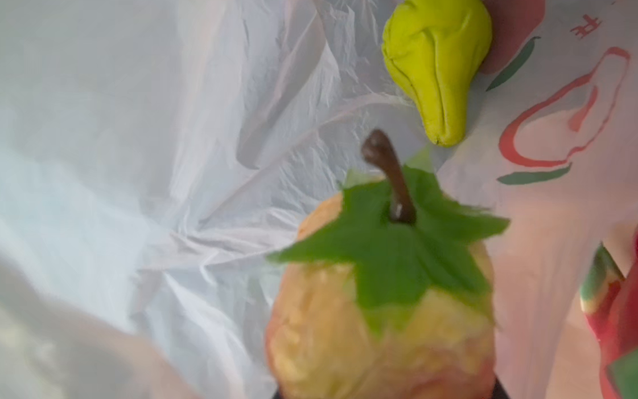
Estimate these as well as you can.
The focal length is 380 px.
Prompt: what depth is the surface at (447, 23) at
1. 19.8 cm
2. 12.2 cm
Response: 1

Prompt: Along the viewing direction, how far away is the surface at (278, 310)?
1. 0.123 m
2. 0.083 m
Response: 2

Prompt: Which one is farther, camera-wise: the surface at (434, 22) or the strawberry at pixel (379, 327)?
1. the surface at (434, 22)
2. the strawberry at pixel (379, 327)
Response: 1

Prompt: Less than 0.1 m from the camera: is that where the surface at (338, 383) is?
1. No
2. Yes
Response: 2

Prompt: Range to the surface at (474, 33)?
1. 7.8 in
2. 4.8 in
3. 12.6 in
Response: 1

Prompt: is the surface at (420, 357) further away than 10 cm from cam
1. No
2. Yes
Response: 1

